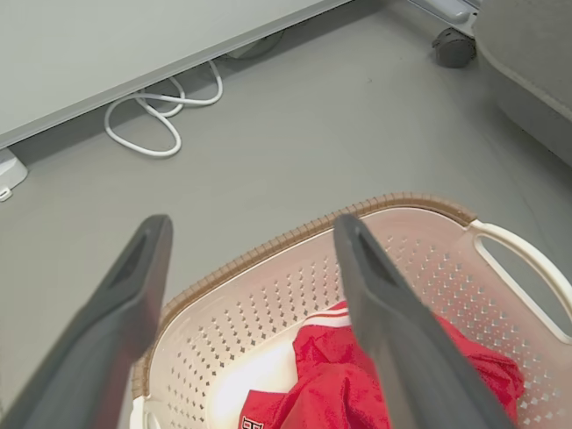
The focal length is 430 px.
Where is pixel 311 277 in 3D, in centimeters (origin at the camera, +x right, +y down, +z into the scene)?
(2.4, 5.8, 40.2)

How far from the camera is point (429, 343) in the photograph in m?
0.069

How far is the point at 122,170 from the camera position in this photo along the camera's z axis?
0.603 meters

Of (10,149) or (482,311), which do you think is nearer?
(482,311)

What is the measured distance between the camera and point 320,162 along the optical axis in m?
0.594

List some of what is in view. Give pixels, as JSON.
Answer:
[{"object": "basket", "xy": [529, 280]}]

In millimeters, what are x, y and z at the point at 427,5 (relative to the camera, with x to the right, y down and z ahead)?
(227, -335, 679)

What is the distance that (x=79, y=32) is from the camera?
1.651 ft

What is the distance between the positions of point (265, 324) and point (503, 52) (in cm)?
40.5

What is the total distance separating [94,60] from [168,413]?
442mm

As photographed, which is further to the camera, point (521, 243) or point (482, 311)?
point (482, 311)

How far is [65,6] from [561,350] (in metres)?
0.586

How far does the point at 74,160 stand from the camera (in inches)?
24.35

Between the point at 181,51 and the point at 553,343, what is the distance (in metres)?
0.551

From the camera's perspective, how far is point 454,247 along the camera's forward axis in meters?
0.366

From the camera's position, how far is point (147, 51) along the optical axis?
0.570 metres

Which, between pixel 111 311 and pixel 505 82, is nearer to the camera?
pixel 111 311

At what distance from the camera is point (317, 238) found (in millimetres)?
358
